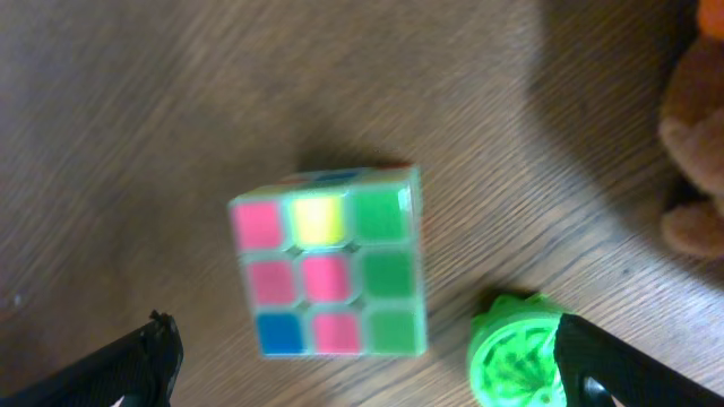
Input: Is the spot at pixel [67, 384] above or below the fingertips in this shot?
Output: Below.
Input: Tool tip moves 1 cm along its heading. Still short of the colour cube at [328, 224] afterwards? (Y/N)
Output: Y.
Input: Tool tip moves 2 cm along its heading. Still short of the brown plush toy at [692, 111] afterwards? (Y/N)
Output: Y.
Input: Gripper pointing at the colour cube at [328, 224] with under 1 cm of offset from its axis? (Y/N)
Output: N.
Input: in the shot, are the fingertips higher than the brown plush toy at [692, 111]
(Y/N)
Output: N.
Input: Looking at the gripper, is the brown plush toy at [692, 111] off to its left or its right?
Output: right
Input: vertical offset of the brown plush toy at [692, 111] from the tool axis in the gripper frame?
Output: 5.1 cm up.
